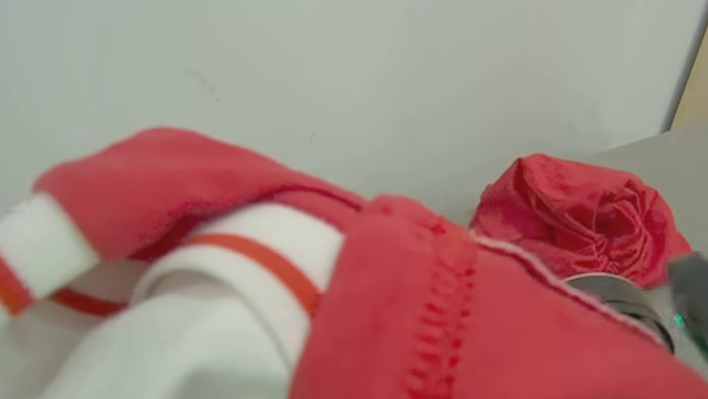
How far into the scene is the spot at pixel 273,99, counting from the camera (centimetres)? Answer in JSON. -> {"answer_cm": 78.5}
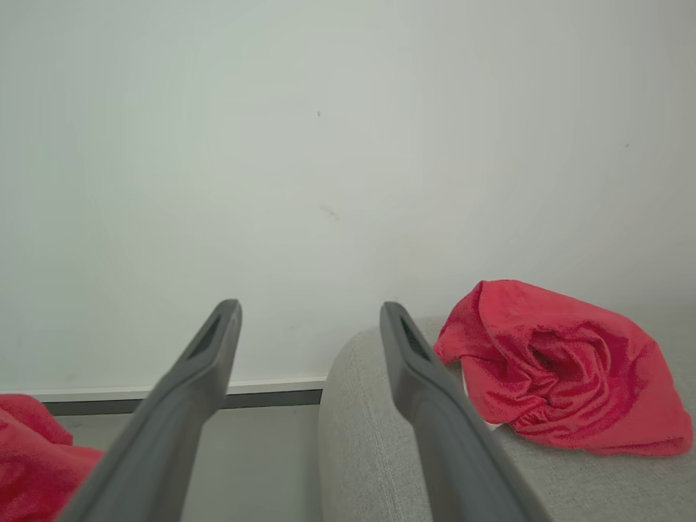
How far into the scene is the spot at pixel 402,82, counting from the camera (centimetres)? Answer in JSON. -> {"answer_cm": 58.1}
